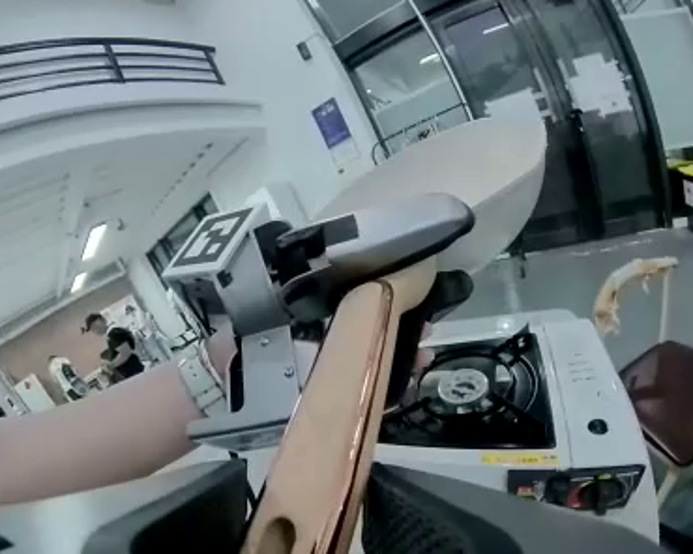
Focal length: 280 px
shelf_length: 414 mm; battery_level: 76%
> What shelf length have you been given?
414 mm
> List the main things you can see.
Pan, portable stove, gripper device, arm, glass doors, chair, railing, people
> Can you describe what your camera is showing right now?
A gripper device on someone's arm is by a pale pan with a wooden-looking handle, above a white portable gas stove in a bright indoor space with glass doors and people in the background.
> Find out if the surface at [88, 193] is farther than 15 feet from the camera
no
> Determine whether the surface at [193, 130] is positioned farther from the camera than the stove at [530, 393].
yes
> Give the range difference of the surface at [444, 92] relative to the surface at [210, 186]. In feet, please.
approximately -4 feet
